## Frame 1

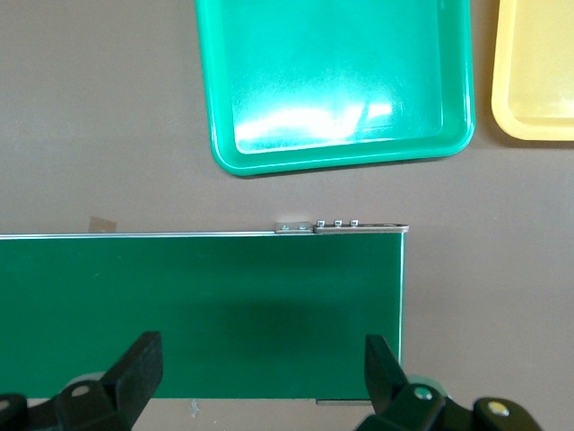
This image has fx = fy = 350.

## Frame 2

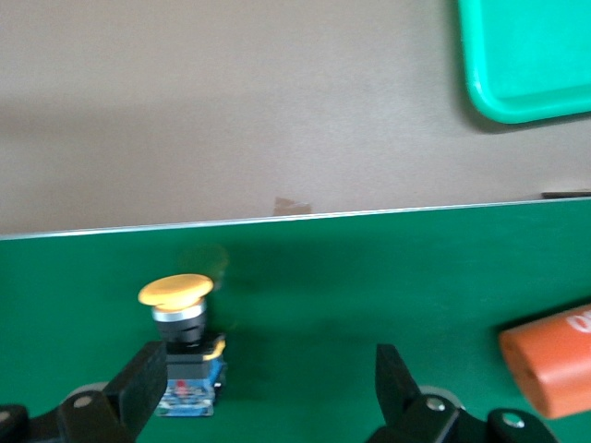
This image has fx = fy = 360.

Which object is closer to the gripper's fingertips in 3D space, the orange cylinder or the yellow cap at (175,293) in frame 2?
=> The yellow cap
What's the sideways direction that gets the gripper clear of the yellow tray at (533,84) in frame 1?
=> Left
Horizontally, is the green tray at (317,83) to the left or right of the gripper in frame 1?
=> Right
